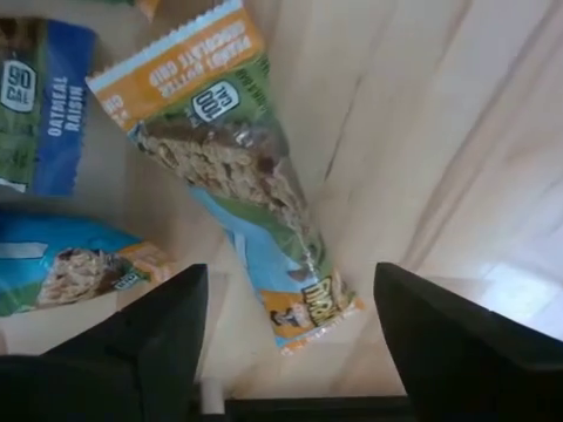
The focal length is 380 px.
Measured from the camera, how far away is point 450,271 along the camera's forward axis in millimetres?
185

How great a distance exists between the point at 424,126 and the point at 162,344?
0.109 m

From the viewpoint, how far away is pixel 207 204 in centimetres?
11.6

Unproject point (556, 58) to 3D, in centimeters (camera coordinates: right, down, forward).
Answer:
(8.8, -4.9, 12.7)

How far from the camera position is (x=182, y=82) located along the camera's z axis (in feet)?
0.308

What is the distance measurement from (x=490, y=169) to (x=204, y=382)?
0.171 m

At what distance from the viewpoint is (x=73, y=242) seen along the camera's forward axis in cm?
11.2

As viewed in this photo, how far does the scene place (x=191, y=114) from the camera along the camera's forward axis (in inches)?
3.87

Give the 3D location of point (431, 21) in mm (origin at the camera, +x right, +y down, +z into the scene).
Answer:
(43, -54, 112)

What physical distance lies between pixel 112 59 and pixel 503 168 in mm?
143

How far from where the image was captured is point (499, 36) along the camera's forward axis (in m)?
0.119

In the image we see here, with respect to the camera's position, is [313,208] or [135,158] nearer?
[135,158]

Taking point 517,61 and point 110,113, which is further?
point 517,61

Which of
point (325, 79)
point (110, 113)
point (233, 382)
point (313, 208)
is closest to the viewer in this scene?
point (110, 113)

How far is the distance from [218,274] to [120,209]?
5.0 cm

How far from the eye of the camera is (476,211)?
0.536 feet

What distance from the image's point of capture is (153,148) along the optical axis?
0.102m

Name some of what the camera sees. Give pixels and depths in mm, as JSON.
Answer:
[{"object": "orange-and-blue peanut butter bar", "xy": [244, 182], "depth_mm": 110}]
